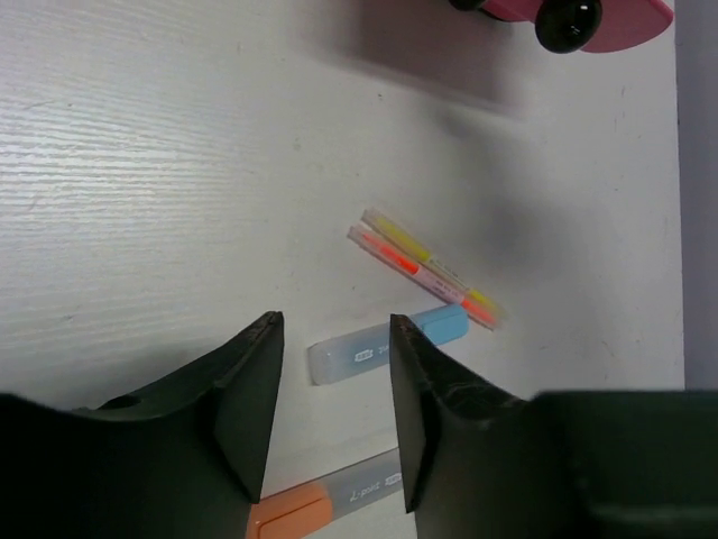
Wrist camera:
Less than 18 cm from the camera: is that where the spot at pixel (413, 27) is?
no
Please determine whether the spot at pixel (703, 176) is closer to the camera than the spot at pixel (525, 76).
no
Say which is more distant from the camera: the spot at pixel (53, 70) or the spot at pixel (337, 444).
The spot at pixel (337, 444) is the farther one.
Tell me: the spot at pixel (241, 151) or the spot at pixel (380, 55), which is nearer the camera?
The spot at pixel (241, 151) is closer.
Between the spot at pixel (380, 55) and the spot at pixel (703, 176), what's the distance?
The distance is about 54.8 cm.
